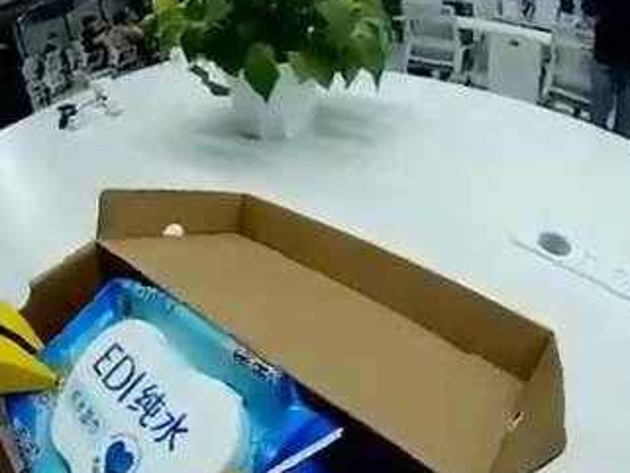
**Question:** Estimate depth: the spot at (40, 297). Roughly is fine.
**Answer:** 25cm

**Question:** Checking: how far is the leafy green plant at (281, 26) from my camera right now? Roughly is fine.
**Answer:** 53cm

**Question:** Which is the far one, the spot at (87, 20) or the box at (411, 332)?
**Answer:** the spot at (87, 20)

